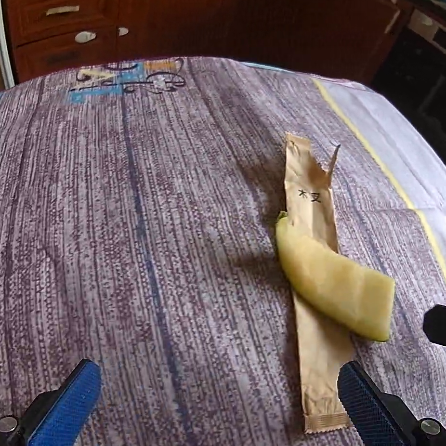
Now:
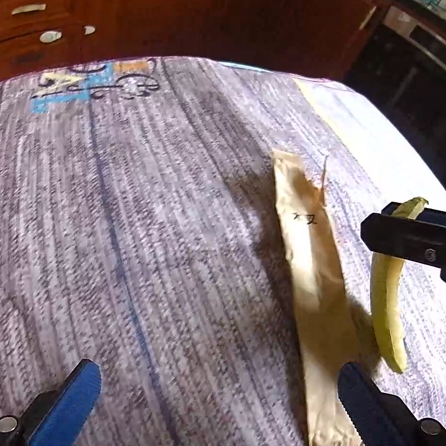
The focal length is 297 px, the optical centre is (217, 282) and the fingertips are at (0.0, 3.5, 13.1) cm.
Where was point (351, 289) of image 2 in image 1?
[351, 260]
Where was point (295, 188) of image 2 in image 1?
[303, 169]
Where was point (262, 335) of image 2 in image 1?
[262, 291]
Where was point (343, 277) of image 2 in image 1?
[342, 248]
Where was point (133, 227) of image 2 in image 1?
[155, 196]
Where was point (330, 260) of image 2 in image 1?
[330, 233]
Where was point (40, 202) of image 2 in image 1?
[76, 174]
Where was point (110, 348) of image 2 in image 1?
[126, 289]
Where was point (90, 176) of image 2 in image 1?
[121, 155]
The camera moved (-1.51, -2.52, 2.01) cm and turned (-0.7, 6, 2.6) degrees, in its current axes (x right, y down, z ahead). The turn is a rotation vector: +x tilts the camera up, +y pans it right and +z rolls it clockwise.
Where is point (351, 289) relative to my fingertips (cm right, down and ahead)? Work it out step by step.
Match in image 1: (351, 260)
Lens distortion: significant, but it mostly cancels in the depth
Without the rotation = (351, 260) rotated by (0.7, -6, -2.6) degrees = (314, 252)
Parallax in x = 314 - 351 = -37 px
Pixels from centre = 314 - 217 = 97 px
Depth = (focal length * move right - pixels from centre * move ahead) / parallax = (297 * (-1.51) - 97 * 2.01) / (-37) = (-448.47 - 194.97) / (-37) = -643.44 / (-37) = 17.4 cm
Right of the camera ~ 8.5 cm
Down from the camera ~ 0.4 cm
Offset = (right, down, depth) - fingertips = (8.5, 0.4, 17.4) - (0.0, 3.5, 13.1) = (8.5, -3.1, 4.3) cm
Between the fingers? no
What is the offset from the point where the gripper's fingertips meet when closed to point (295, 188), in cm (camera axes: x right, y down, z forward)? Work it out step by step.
Match in image 1: (303, 169)
Lens distortion: too large to triangulate
Depth ~ 18.1 cm
Right of the camera ~ 5.0 cm
Down from the camera ~ -6.1 cm
Offset = (right, down, depth) - fingertips = (5.0, -6.1, 18.1) - (0.0, 3.5, 13.1) = (5.0, -9.6, 5.0) cm
Between the fingers? no
